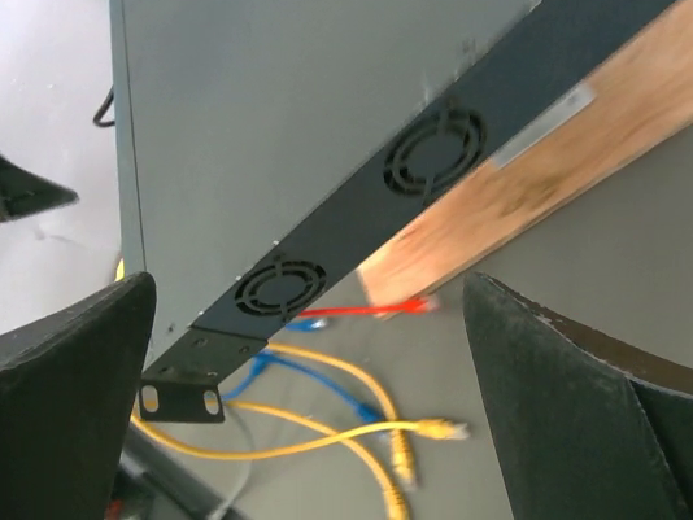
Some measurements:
how much further forward from the fingertips to the wooden board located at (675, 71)
Tell me briefly. Estimated 10 inches.
To get my fingers lined up with the wooden board, which way and how far do I move sideways? Answer in a sentence. That's 11 inches to the right.
